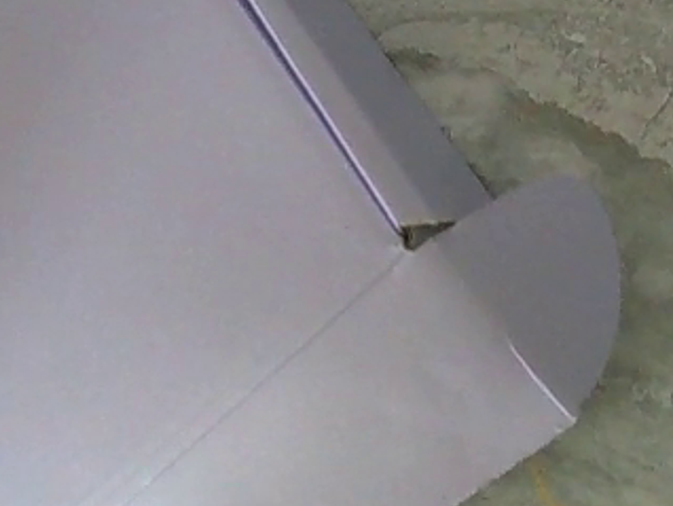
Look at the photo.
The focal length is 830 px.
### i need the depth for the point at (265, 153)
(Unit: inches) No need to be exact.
6 in.

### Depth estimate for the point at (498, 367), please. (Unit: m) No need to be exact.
0.13 m.

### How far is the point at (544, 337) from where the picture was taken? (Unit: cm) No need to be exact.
13 cm.

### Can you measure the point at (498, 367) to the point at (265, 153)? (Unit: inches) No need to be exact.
2 in.

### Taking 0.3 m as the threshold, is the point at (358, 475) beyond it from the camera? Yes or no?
No.

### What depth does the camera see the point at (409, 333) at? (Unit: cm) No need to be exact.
14 cm.

